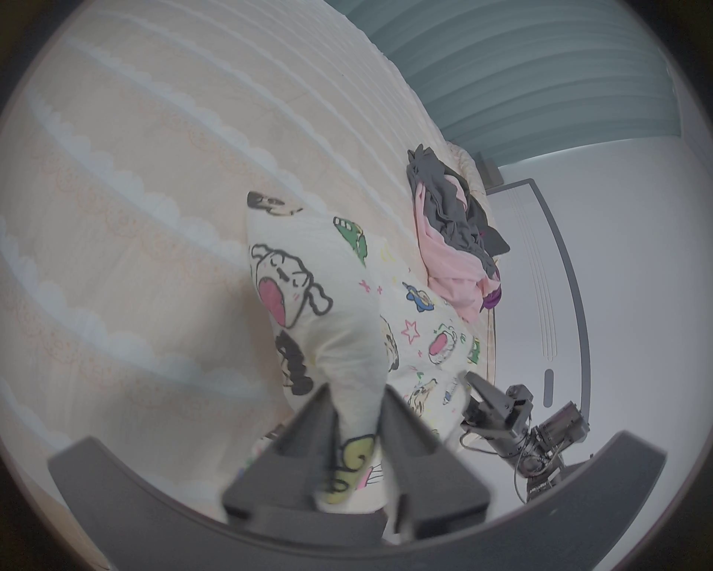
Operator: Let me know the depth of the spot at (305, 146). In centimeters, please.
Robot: 15.8 cm
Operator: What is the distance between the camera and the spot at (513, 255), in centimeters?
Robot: 85.7 cm
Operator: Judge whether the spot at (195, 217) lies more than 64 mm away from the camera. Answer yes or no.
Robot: yes
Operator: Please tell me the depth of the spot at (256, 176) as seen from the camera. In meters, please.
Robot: 0.122 m
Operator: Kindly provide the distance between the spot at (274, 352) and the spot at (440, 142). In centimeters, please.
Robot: 99.2 cm
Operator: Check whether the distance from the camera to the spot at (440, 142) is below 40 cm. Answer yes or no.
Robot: no
